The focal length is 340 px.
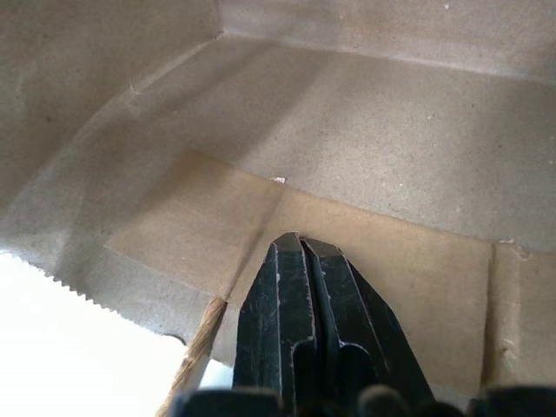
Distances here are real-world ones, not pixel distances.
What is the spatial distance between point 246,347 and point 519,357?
0.069 meters

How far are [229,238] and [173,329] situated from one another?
1.26 inches

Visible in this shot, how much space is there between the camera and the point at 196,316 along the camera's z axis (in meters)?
0.098

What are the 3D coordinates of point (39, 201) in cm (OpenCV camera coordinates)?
(-8.4, -0.3, 12.1)

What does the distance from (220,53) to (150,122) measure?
0.062 metres

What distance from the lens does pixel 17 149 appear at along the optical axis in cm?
12.0

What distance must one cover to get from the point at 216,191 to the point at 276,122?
4.3 centimetres

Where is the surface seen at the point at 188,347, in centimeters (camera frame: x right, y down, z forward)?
(-2.3, 3.7, 9.2)

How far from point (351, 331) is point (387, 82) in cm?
12.9

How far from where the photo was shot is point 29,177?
0.124 metres

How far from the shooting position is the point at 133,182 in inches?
5.06

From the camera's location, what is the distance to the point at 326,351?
6.2cm

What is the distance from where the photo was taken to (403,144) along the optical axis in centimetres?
13.1

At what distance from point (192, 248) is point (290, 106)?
7.9 cm

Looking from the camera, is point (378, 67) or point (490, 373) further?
point (378, 67)

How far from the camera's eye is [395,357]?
5.9cm

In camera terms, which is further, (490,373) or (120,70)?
(120,70)

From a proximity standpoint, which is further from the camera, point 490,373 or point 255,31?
point 255,31

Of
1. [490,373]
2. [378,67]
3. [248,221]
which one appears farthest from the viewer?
[378,67]

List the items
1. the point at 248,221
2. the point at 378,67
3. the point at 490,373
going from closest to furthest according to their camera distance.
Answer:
the point at 490,373 < the point at 248,221 < the point at 378,67

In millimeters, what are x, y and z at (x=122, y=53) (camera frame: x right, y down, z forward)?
(-66, -68, 147)

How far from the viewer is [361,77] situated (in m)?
0.159

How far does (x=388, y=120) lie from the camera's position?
14.0 cm
